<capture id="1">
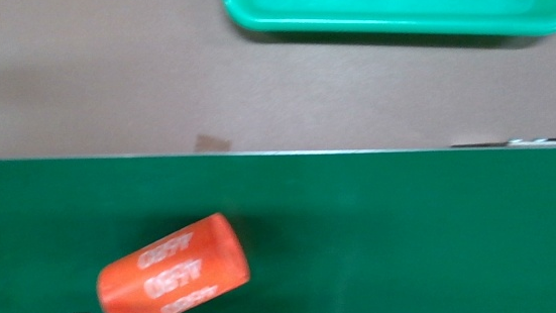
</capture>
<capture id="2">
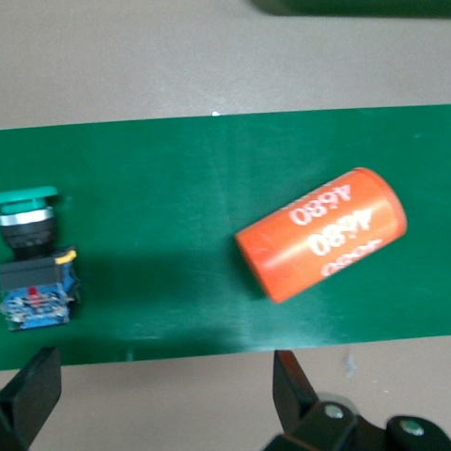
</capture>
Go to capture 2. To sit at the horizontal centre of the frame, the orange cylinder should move left.
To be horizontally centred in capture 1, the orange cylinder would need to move right.
